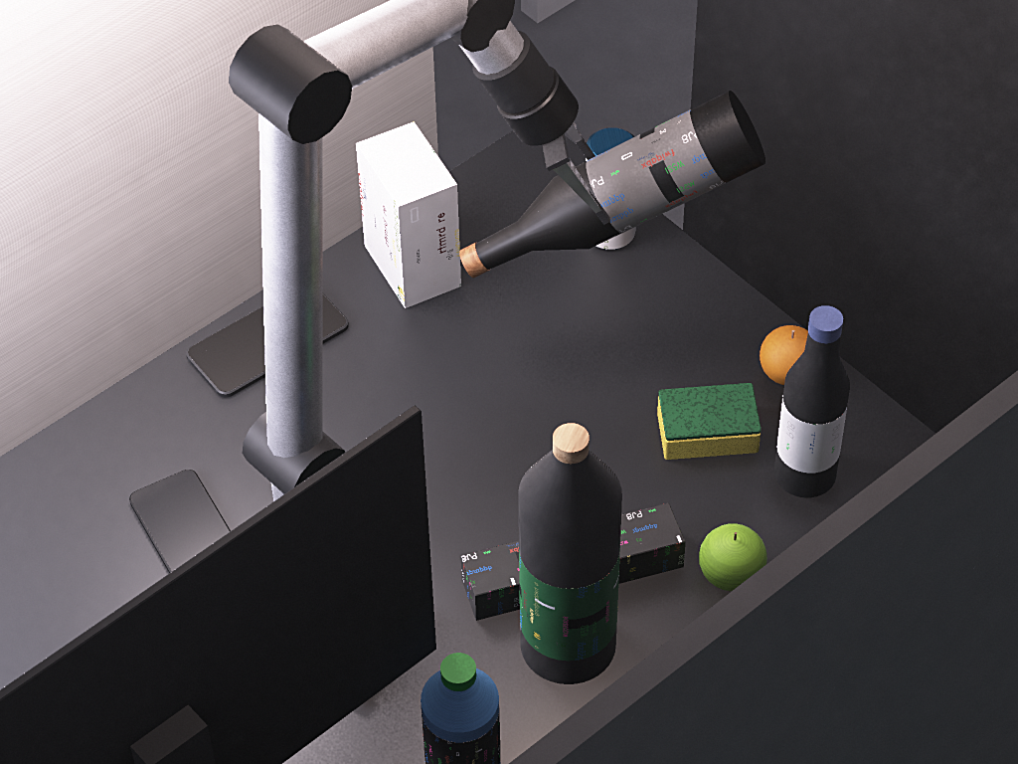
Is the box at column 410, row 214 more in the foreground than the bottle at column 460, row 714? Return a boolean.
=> False
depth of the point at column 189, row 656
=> 6.1 ft.
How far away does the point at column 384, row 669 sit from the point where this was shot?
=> 6.9 ft.
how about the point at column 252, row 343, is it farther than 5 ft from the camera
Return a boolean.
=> True
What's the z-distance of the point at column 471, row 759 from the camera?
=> 7.0 ft.
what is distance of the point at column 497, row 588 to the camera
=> 7.4 ft.
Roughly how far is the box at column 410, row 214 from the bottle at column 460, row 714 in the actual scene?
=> 1.8 ft.
